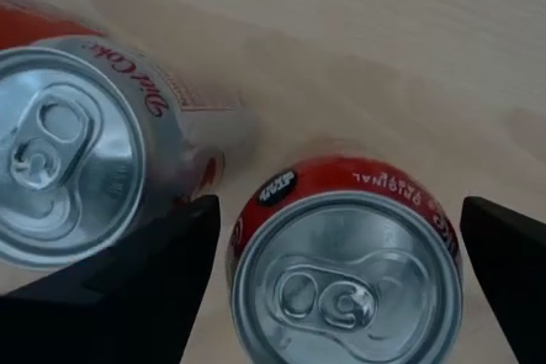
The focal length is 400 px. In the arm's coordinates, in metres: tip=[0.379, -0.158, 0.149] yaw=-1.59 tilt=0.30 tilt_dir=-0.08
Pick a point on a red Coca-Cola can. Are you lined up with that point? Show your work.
Red Coca-Cola can: at (344, 274)
Where the gripper would land: (343, 216)
Offset right in the picture ≈ -0.002 m
Offset up in the picture ≈ -0.010 m
Picture right, in the arm's axes = (cos(yaw), sin(yaw)) = (cos(-1.59), sin(-1.59)) = (-0.019, -1.000)
Picture up, in the arm's axes = (-sin(yaw), cos(yaw)) = (1.000, -0.019)
Move = offset right × picture right + offset up × picture up = -0.002 × (-0.019, -1.000) + (-0.010) × (1.000, -0.019) = (-0.010, 0.002) m
New position = tip + move = (0.379, -0.158) + (-0.010, 0.002) = (0.369, -0.156) m
Length of the move = √((-0.010)² + 0.002²) = 0.010 m
Lined up (within 0.02 m)? 0.010 < 0.02, so yes
